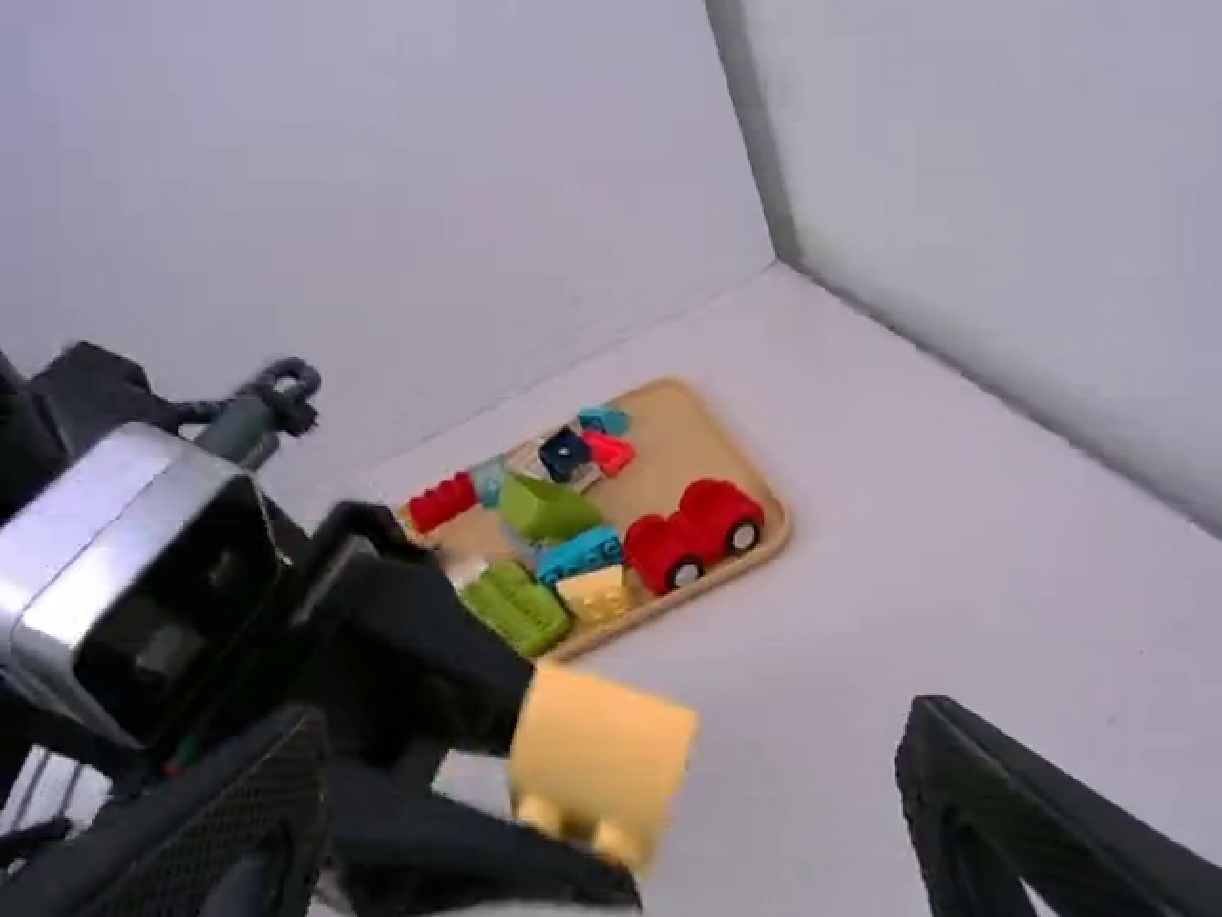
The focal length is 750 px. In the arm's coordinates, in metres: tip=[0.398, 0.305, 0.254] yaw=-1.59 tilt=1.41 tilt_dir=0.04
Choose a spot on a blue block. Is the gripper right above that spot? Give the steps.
Blue block: at (577, 554)
Going straight down, the gripper lands: below the picture
Gap right in the picture ≈ -0.125 m
Gap up in the picture ≈ 0.339 m
Picture right, in the arm's axes = (cos(yaw), sin(yaw)) = (cos(-1.59), sin(-1.59)) = (-0.019, -1.000)
Picture up, in the arm's axes = (-sin(yaw), cos(yaw)) = (1.000, -0.019)
Move = gap right × picture right + gap up × picture up = -0.125 × (-0.019, -1.000) + 0.339 × (1.000, -0.019) = (0.341, 0.119) m
Goal = tip + move = (0.398, 0.305) + (0.341, 0.119) = (0.739, 0.424) m
Distance to move = √(0.341² + 0.119²) = 0.361 m
Lined up (within 0.02 m)? 0.361 ≥ 0.02, so no
